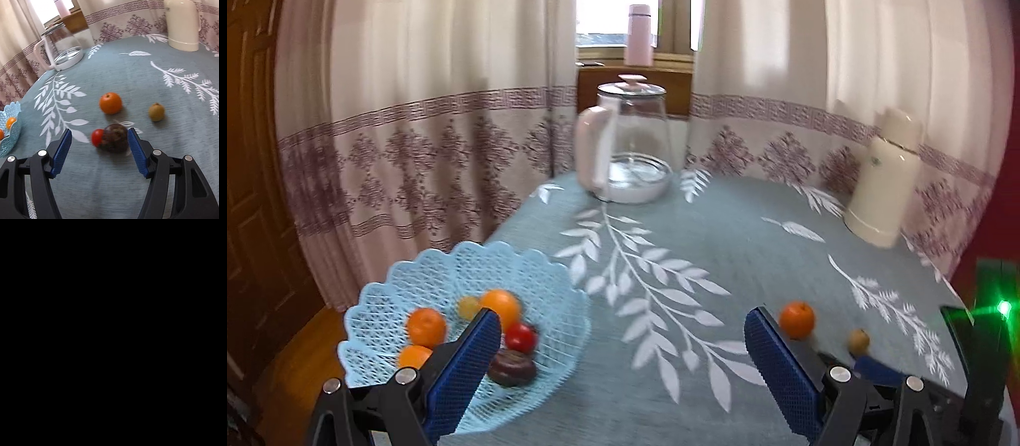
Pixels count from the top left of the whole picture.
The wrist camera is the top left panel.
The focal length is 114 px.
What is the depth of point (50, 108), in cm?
28.6
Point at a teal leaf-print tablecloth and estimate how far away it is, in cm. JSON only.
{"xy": [138, 75], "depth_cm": 25.5}
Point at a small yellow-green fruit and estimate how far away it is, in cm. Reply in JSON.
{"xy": [156, 112], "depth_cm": 15.3}
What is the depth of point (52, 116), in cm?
26.0
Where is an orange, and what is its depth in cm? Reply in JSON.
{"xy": [110, 102], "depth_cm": 19.0}
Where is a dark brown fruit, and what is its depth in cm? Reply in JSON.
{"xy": [115, 140], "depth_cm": 13.6}
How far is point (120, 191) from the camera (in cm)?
10.7
